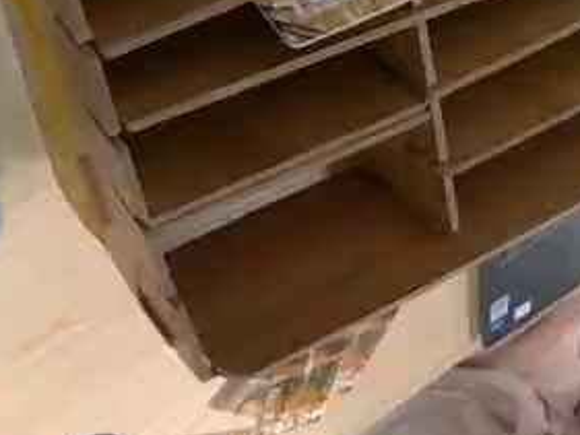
- What is the depth separation between pixel (120, 38) and the wooden organizer at (345, 124), the farther of the two?
- It's 4.9 centimeters deeper.
- How far away from the viewer does pixel (283, 19) sit?
- Looks like 24.1 centimeters.
- From where this photo was taken, how far away is pixel (432, 1)?
- Around 28.1 centimeters.
- Pick the nearer of pixel (223, 273) and pixel (223, 405).
- I'd say pixel (223, 273).
- Please report the distance between the lens and pixel (17, 13).
- Looks like 28.7 centimeters.
- I want to know how far pixel (325, 5) is from the camera.
- Close to 24.6 centimeters.
- What's the 3D distance the wooden organizer at (345, 124) to pixel (223, 273)?
- Looks like 6.6 centimeters.
- How far apart, point to point, are pixel (223, 405) and pixel (283, 19)?
- Estimated: 34.6 centimeters.
